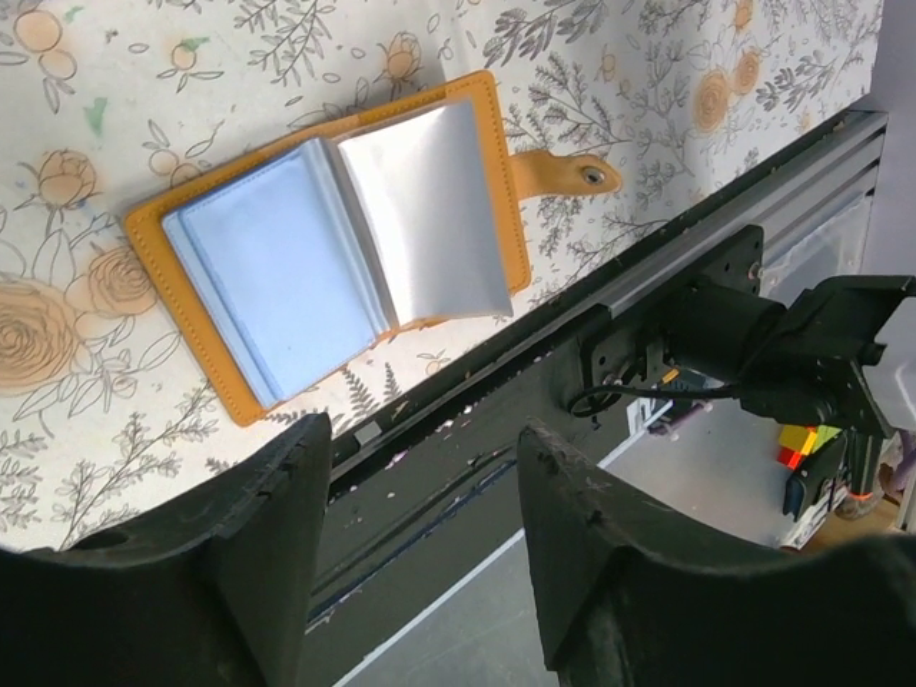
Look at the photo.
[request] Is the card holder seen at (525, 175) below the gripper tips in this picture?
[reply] no
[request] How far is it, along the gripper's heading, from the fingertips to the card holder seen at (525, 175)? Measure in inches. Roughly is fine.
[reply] around 6 in
